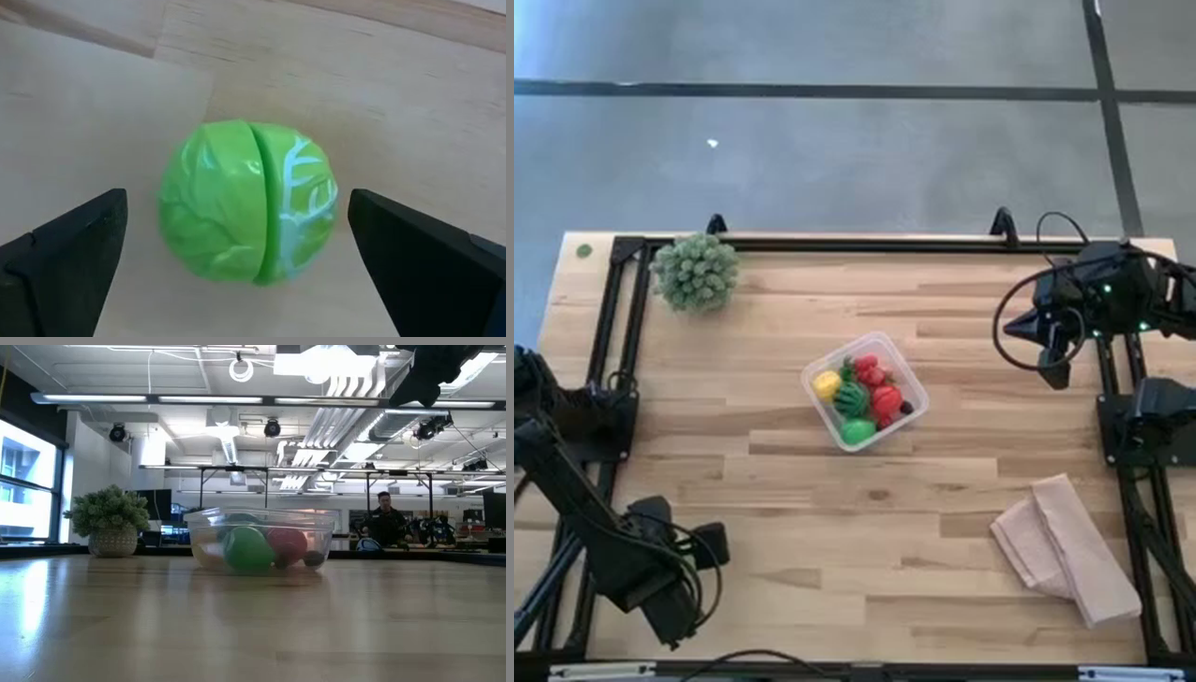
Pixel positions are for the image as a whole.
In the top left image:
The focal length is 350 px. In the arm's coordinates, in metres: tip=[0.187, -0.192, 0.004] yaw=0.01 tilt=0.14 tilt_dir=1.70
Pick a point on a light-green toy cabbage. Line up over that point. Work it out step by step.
Light-green toy cabbage: pixel (251, 203)
Spot straight below the gripper: (247, 207)
Gap right in the picture: about 0.000 m
Gap up in the picture: about 0.007 m
Picture right, in the arm's axes = (cos(yaw), sin(yaw)) = (cos(0.01), sin(0.01)) = (1.000, 0.010)
Picture up, in the arm's axes = (-sin(yaw), cos(yaw)) = (-0.010, 1.000)
Move = gap right * picture right + gap up * picture up = 0.000 * (1.000, 0.010) + 0.007 * (-0.010, 1.000) = (0.000, 0.007) m
New position = tip + move = (0.187, -0.192) + (0.000, 0.007) = (0.187, -0.185) m
Length of the move = sqrt(0.000^2 + 0.007^2) = 0.007 m
Lined up before the move (within 0.02 m)? 0.007 < 0.02, so yes
